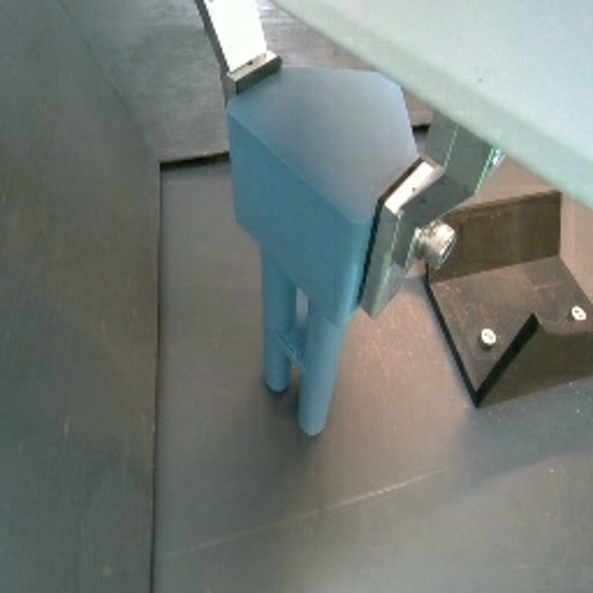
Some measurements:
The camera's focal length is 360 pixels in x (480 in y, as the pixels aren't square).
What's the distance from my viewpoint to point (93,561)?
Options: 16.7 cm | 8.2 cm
16.7 cm
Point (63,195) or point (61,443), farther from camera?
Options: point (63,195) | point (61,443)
point (63,195)
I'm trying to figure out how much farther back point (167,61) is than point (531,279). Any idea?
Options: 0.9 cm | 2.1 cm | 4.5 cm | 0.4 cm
4.5 cm
